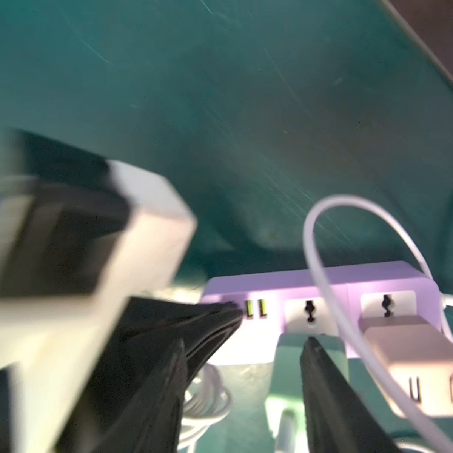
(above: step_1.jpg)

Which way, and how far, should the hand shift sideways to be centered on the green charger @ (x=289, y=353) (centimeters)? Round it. Just about 2 cm to the right.
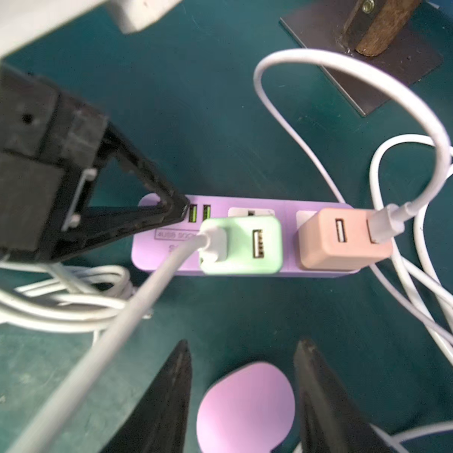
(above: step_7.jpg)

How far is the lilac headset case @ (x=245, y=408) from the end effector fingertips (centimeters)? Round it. About 9 cm from the lilac headset case @ (x=245, y=408).
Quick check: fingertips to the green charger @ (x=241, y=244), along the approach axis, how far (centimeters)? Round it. That'd be 4 cm.
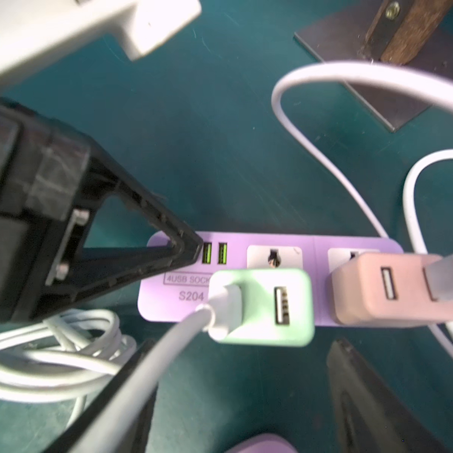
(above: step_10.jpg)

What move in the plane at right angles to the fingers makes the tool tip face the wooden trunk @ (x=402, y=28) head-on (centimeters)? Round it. The move is 14 cm to the right and 12 cm up.
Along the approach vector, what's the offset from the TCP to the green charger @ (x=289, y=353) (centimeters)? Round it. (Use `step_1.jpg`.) Roughly 3 cm.
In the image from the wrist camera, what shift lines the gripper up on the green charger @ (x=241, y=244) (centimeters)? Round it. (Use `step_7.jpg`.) Shift it 0 cm to the left and 2 cm up.
